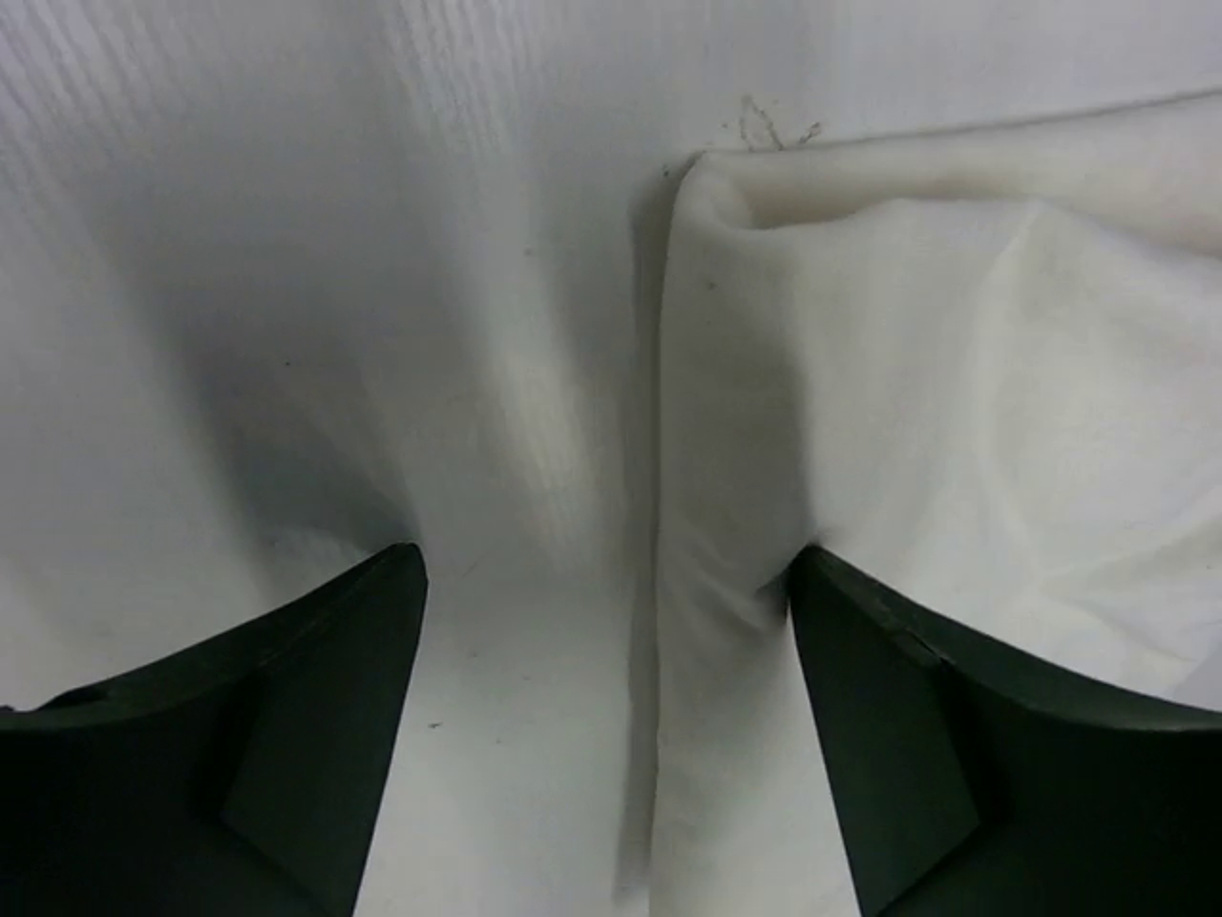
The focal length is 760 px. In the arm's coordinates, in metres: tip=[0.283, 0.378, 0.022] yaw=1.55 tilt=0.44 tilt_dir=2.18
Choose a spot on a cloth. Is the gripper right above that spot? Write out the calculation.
Cloth: pixel (944, 344)
Where the gripper would land: (579, 514)
Error right in the image ≈ 0.056 m
Error up in the image ≈ 0.043 m
Image right, in the arm's axes = (cos(yaw), sin(yaw)) = (cos(1.55), sin(1.55)) = (0.021, 1.000)
Image up, in the arm's axes = (-sin(yaw), cos(yaw)) = (-1.000, 0.021)
Move = error right × image right + error up × image up = 0.056 × (0.021, 1.000) + 0.043 × (-1.000, 0.021) = (-0.042, 0.057) m
Target = tip + move = (0.283, 0.378) + (-0.042, 0.057) = (0.241, 0.435) m
Length of the move = √((-0.042)² + 0.057²) = 0.071 m
Lined up (within 0.02 m)? 0.071 ≥ 0.02, so no
